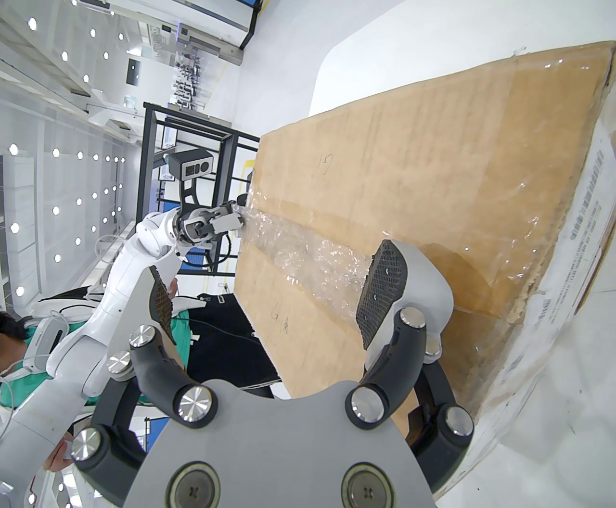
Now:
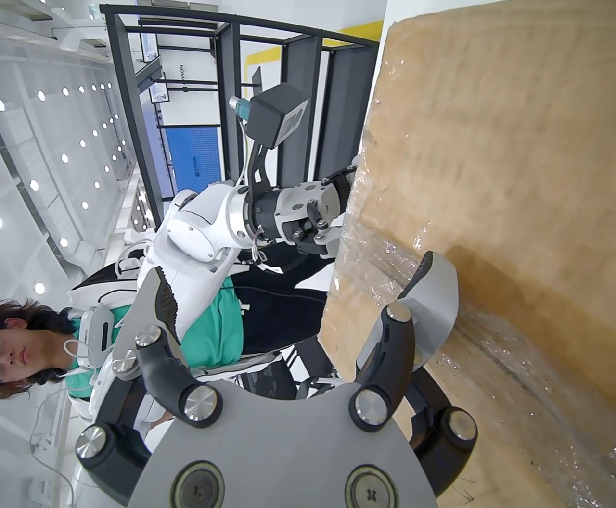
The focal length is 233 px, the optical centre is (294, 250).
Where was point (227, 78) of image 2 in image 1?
[223, 167]
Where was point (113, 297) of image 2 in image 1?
[73, 311]
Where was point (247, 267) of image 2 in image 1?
[203, 307]
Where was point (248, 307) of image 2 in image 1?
[195, 341]
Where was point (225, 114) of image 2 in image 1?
[216, 191]
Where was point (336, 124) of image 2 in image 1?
hidden
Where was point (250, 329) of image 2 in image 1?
[192, 365]
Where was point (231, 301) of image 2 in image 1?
[181, 334]
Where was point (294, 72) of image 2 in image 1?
hidden
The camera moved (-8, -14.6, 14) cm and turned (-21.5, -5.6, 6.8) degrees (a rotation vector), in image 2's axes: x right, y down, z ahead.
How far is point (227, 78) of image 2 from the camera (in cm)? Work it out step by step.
In image 1: (223, 167)
Lens distortion: too large to triangulate
Depth ≈ 89.5 cm
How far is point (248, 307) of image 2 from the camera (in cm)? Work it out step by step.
In image 1: (195, 341)
Lens distortion: small
With the camera's turn undone = (195, 341) rotated by (21.5, 5.6, -6.8) degrees = (232, 257)
Shift in y = 257 − 307 = -50 px
Pixels from centre = 257 − 250 = 7 px
Depth = (focal length × move down − pixels from centre × move ahead) ÷ shift = (233 × (-14.6) − 7 × 14) ÷ (-50) = (-3401.8 − 98) ÷ (-50) = -3499.8 ÷ (-50) = 70.0 cm
